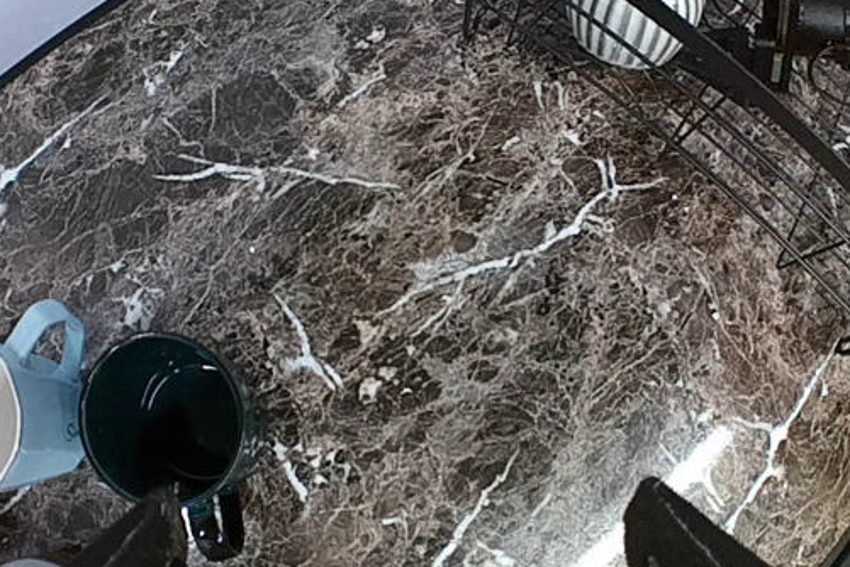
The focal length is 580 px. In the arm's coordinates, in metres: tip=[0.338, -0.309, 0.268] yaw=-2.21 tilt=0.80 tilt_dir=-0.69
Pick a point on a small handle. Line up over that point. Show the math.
Small handle: at (214, 520)
Where the gripper would land: (387, 460)
Gap right in the picture ≈ -0.086 m
Gap up in the picture ≈ -0.030 m
Picture right, in the arm's axes = (cos(yaw), sin(yaw)) = (cos(-2.21), sin(-2.21)) = (-0.597, -0.803)
Picture up, in the arm's axes = (-sin(yaw), cos(yaw)) = (0.803, -0.597)
Move = gap right * picture right + gap up * picture up = -0.086 * (-0.597, -0.803) + (-0.030) * (0.803, -0.597) = (0.027, 0.087) m
Target = tip + move = (0.338, -0.309) + (0.027, 0.087) = (0.365, -0.222) m
Length of the move = sqrt(0.027^2 + 0.087^2) = 0.091 m
Lined up already (within 0.02 m)? 0.091 >= 0.02, so no
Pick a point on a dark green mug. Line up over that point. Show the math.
Dark green mug: at (168, 418)
Where the gripper would land: (387, 460)
Gap right in the picture ≈ -0.134 m
Gap up in the picture ≈ 0.021 m
Picture right, in the arm's axes = (cos(yaw), sin(yaw)) = (cos(-2.21), sin(-2.21)) = (-0.597, -0.803)
Picture up, in the arm's axes = (-sin(yaw), cos(yaw)) = (0.803, -0.597)
Move = gap right * picture right + gap up * picture up = -0.134 * (-0.597, -0.803) + 0.021 * (0.803, -0.597) = (0.097, 0.095) m
Target = tip + move = (0.338, -0.309) + (0.097, 0.095) = (0.435, -0.214) m
Length of the move = sqrt(0.097^2 + 0.095^2) = 0.136 m
Lined up already (within 0.02 m)? 0.136 >= 0.02, so no
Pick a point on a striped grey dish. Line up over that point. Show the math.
Striped grey dish: at (596, 7)
Where the gripper would land: (387, 460)
Gap right in the picture ≈ 0.136 m
Gap up in the picture ≈ 0.265 m
Picture right, in the arm's axes = (cos(yaw), sin(yaw)) = (cos(-2.21), sin(-2.21)) = (-0.597, -0.803)
Picture up, in the arm's axes = (-sin(yaw), cos(yaw)) = (0.803, -0.597)
Move = gap right * picture right + gap up * picture up = 0.136 * (-0.597, -0.803) + 0.265 * (0.803, -0.597) = (0.132, -0.267) m
Target = tip + move = (0.338, -0.309) + (0.132, -0.267) = (0.470, -0.576) m
Length of the move = sqrt(0.132^2 + (-0.267)^2) = 0.298 m
Lined up already (within 0.02 m)? 0.298 >= 0.02, so no
